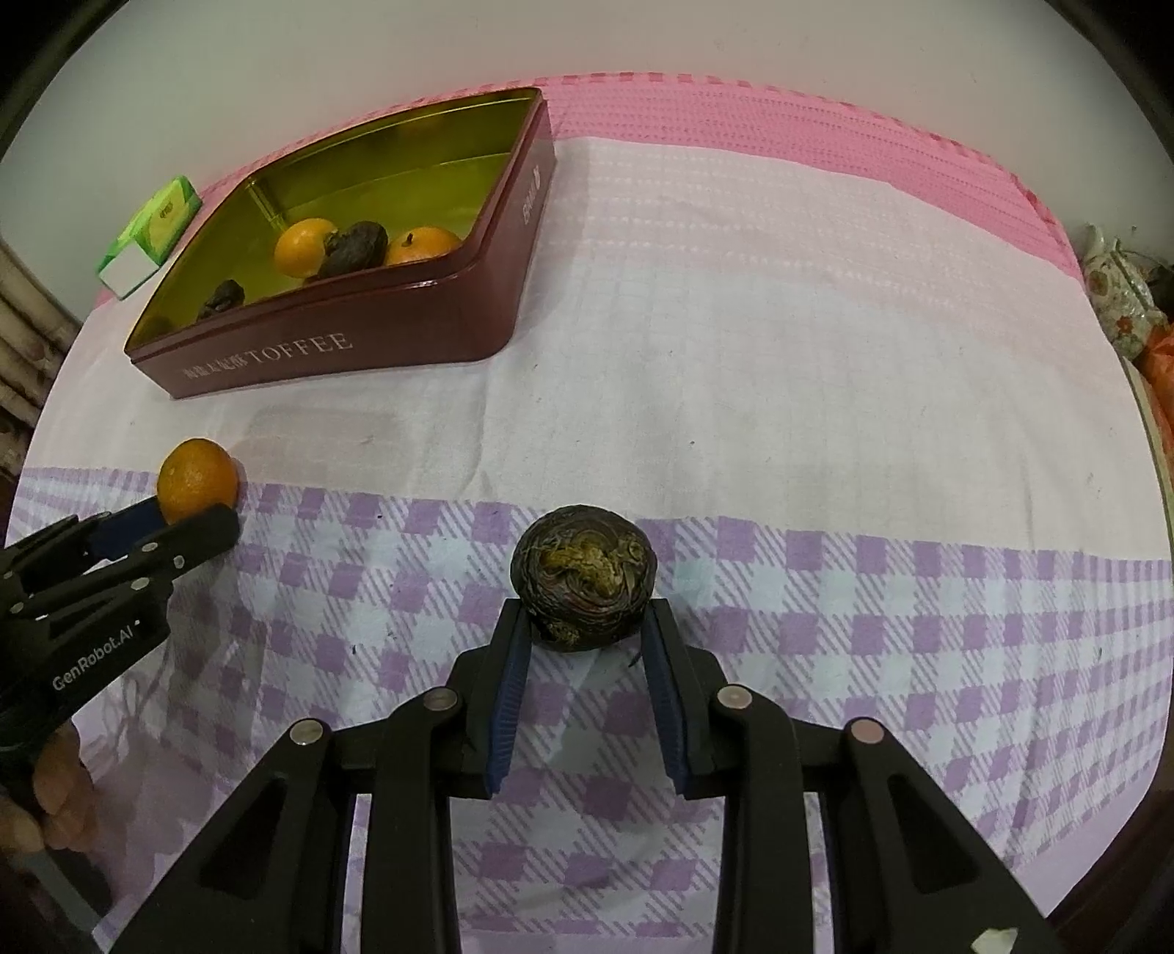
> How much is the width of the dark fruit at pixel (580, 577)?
3.5 cm
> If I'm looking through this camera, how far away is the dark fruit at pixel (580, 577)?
11.0 cm
